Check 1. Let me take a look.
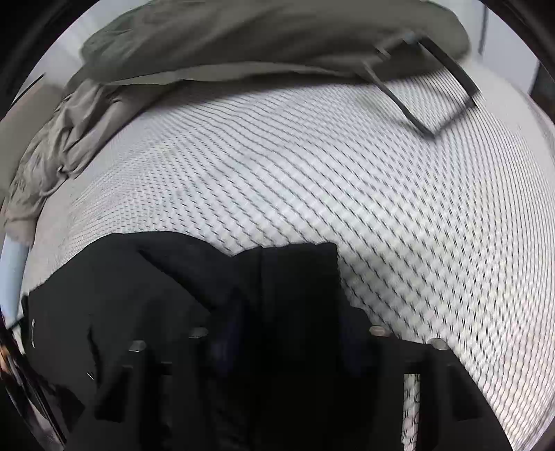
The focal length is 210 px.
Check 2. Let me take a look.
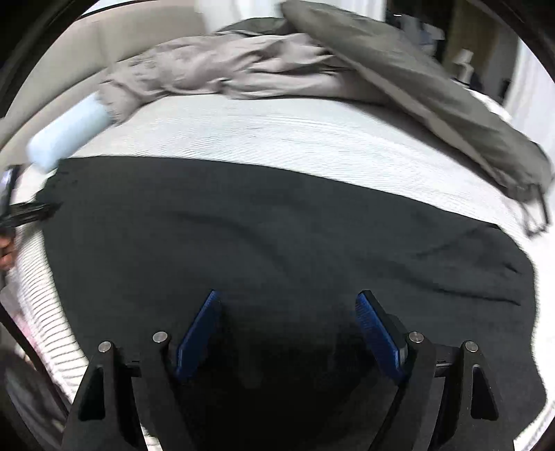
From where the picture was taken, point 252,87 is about 51.1 centimetres away.
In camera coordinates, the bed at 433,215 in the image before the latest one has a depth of 15.2 centimetres.
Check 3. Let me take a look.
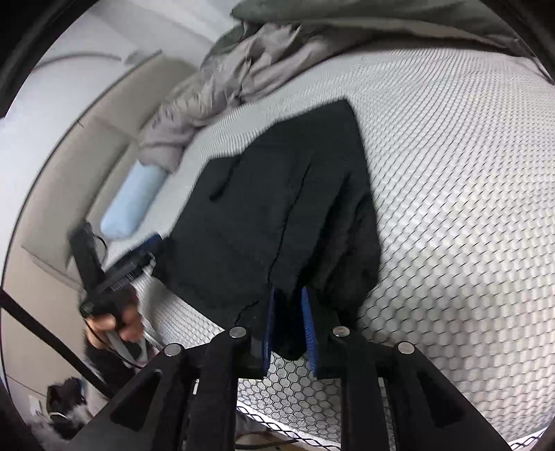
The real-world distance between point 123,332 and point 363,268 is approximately 33.2 centimetres.
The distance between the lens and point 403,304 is 12.8 centimetres.
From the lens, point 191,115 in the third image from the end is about 31.2 centimetres away.
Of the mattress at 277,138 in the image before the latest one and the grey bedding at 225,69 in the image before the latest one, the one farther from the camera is the grey bedding.
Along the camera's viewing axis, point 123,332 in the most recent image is 22.2 centimetres out.
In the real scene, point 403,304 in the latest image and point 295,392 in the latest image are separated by 11.1 centimetres, point to point.
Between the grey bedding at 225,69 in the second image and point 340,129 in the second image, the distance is 45.6 centimetres.
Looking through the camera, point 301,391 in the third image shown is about 13.4 centimetres away.
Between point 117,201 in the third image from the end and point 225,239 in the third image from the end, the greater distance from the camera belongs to point 117,201 in the third image from the end.
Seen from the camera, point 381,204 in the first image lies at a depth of 16.8 centimetres.
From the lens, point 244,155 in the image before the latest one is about 32.3 centimetres away.
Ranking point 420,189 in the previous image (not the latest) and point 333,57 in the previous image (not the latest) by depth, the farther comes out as point 333,57 in the previous image (not the latest).
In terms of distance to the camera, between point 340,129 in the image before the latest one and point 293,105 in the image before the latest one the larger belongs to point 293,105 in the image before the latest one.
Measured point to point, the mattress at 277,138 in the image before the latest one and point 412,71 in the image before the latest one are 35.1 centimetres apart.
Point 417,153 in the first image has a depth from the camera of 18.1 centimetres.
